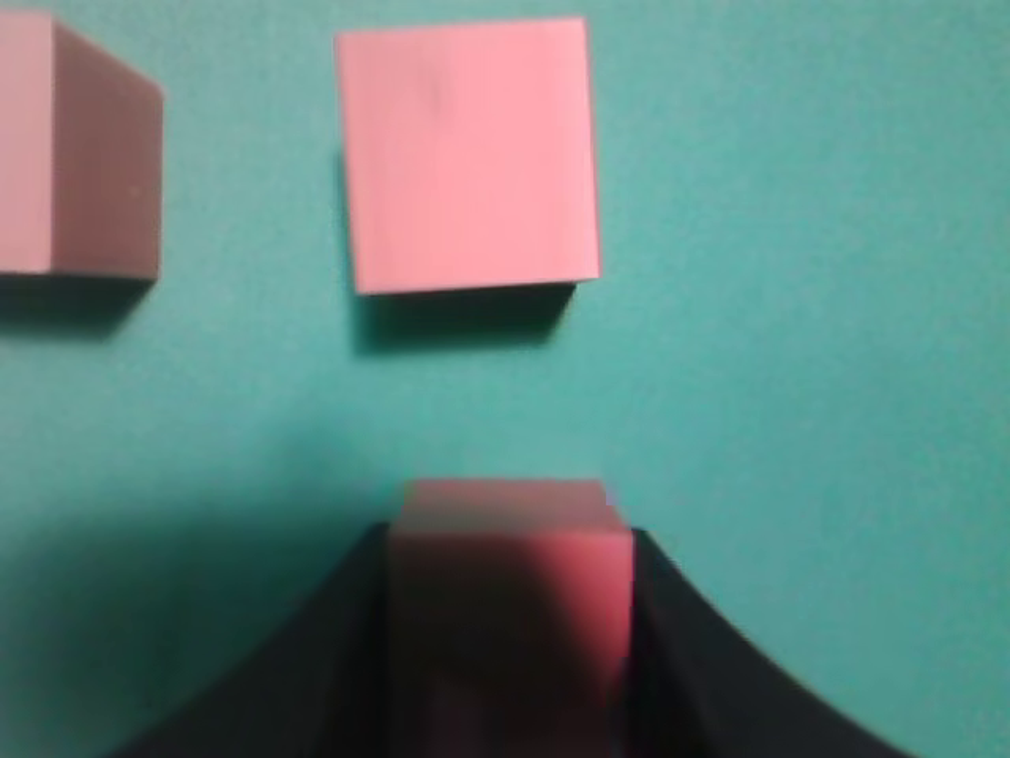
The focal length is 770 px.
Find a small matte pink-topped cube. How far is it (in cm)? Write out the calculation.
Location: (467, 117)
Endpoints: (347, 163), (592, 148)
Apparent span = sqrt((592 - 347)^2 + (163 - 148)^2) = 245 px
Actual span: about 2.9 cm
Depth = focal length * actual span / apparent span = 770 * 2.9 / 245 = 9.1 cm
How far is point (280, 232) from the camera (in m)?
0.119
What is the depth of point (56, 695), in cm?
12.4
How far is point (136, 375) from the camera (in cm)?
12.0
